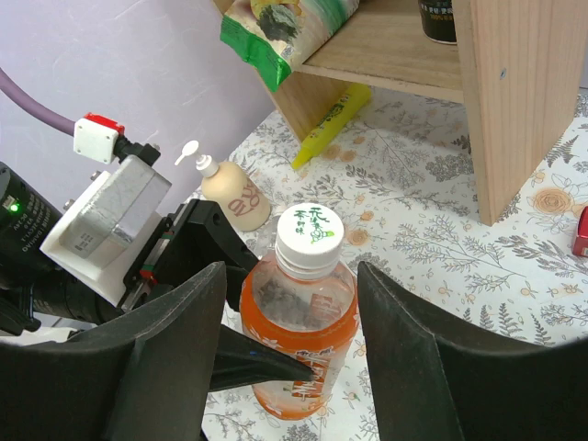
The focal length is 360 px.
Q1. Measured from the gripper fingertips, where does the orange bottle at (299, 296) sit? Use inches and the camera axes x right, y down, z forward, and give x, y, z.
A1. (0.1, 0.6, 1.2)

